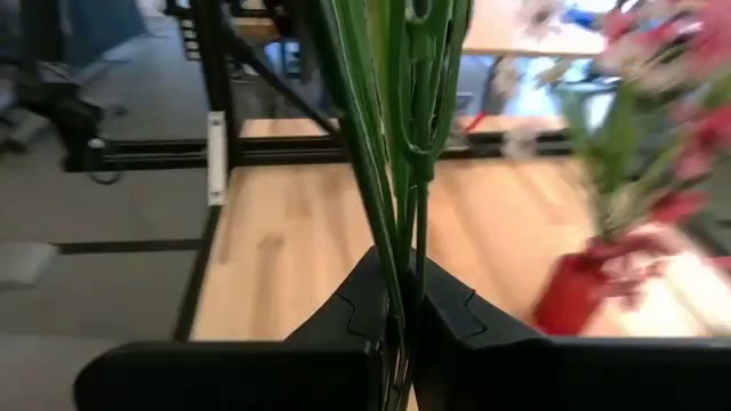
> How far from the camera would you say the point at <465, 328> is?
6.1 cm
> How far from the camera would you say the point at <259, 74> is?
57.5 cm
> How far from the camera would you say the point at <660, 293> is?
48.3 cm
